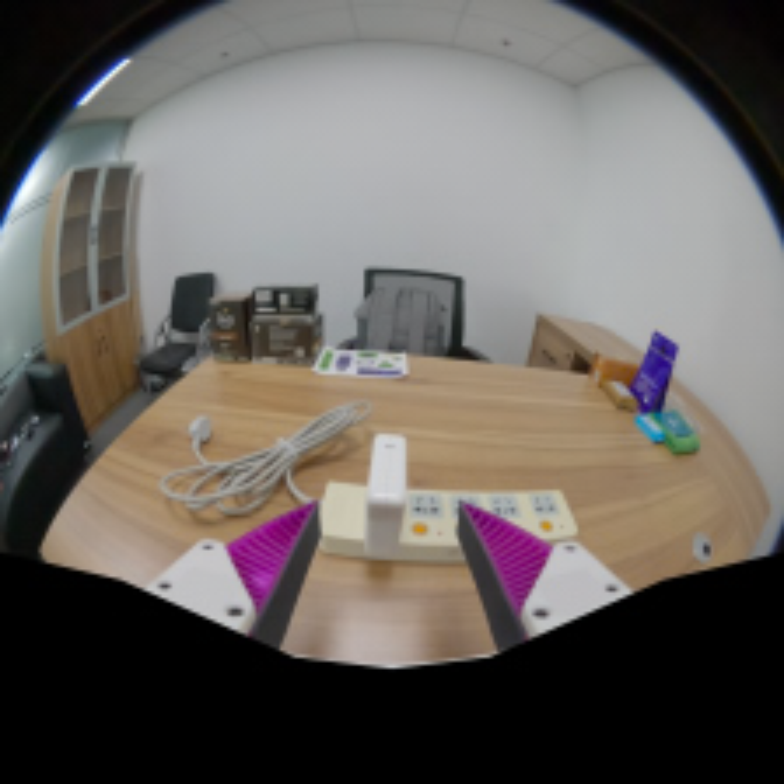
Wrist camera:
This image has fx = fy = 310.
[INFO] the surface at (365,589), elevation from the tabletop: 0.0 centimeters.
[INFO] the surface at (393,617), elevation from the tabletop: 0.0 centimeters.
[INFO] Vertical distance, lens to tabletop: 26.8 centimeters.
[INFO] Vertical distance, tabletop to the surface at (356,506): 3.3 centimeters.
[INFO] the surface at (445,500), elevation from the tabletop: 3.4 centimeters.
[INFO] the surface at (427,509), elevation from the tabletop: 3.4 centimeters.
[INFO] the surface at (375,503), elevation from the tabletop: 10.7 centimeters.
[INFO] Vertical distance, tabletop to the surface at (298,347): 4.0 centimeters.
